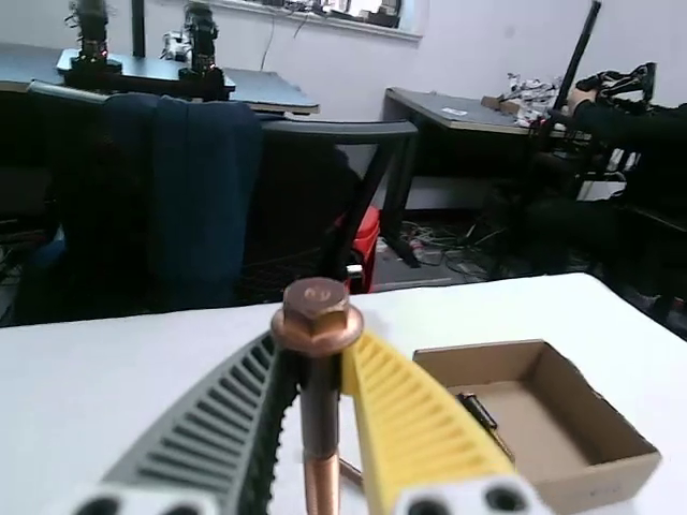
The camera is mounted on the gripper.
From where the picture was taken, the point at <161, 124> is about 505 millimetres away.
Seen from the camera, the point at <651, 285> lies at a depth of 1560 millimetres.
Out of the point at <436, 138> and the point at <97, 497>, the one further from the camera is the point at <436, 138>.
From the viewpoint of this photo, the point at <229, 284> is 589 millimetres away.
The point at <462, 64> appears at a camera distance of 2373 millimetres.
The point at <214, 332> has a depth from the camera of 517 millimetres.
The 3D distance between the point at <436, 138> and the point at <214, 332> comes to 1970 millimetres.
